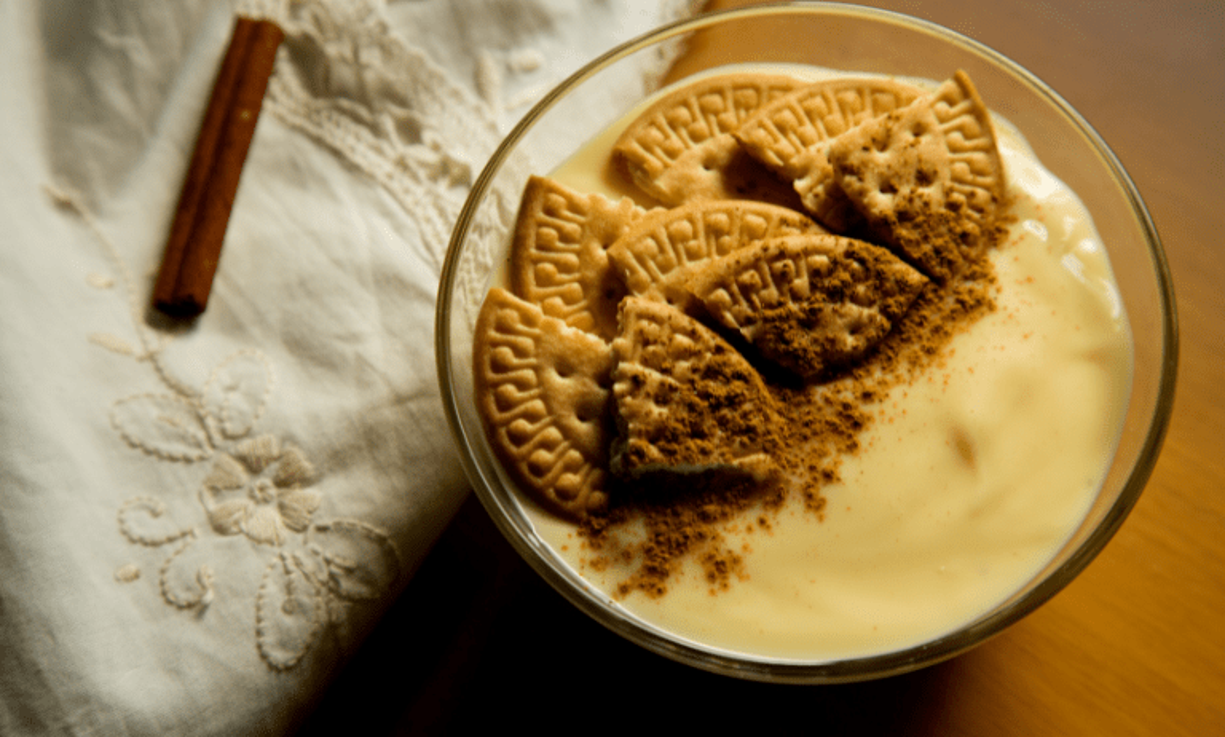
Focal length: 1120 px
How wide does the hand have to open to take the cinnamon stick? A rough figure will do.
0.01 metres

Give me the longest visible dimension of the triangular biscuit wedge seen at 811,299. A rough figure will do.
0.04 metres

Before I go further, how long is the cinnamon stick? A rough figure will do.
0.07 metres

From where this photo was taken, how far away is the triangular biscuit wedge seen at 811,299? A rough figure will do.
0.22 metres

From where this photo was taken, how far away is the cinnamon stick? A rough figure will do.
0.27 metres

